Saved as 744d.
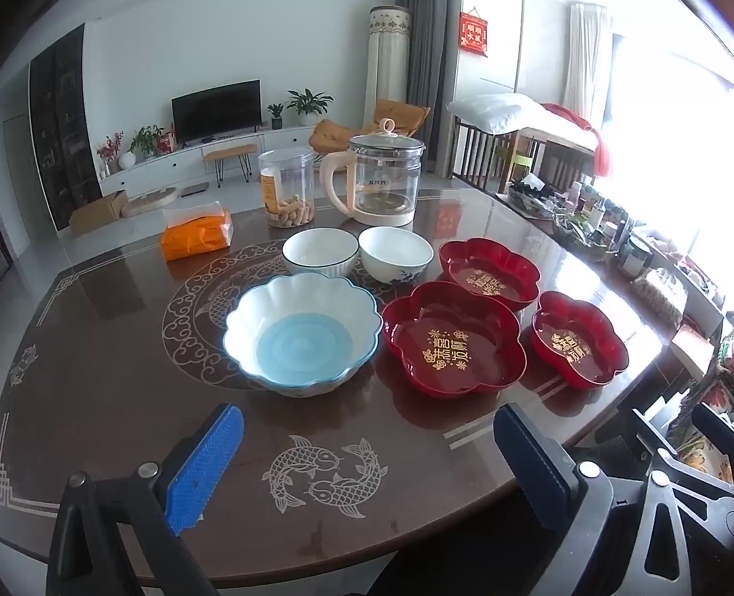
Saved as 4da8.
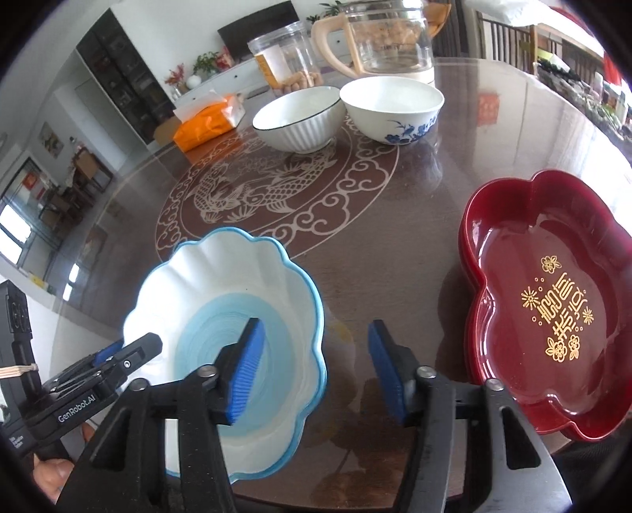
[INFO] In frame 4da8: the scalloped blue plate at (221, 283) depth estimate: 19 cm
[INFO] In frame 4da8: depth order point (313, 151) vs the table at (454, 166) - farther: Point (313, 151)
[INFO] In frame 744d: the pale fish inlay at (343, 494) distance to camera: 23 cm
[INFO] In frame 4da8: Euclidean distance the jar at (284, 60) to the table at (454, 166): 36 cm
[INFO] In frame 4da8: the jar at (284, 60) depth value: 34 cm
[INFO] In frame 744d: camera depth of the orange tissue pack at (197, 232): 50 cm
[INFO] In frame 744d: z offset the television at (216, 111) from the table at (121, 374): 183 cm
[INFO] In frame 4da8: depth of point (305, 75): 36 cm
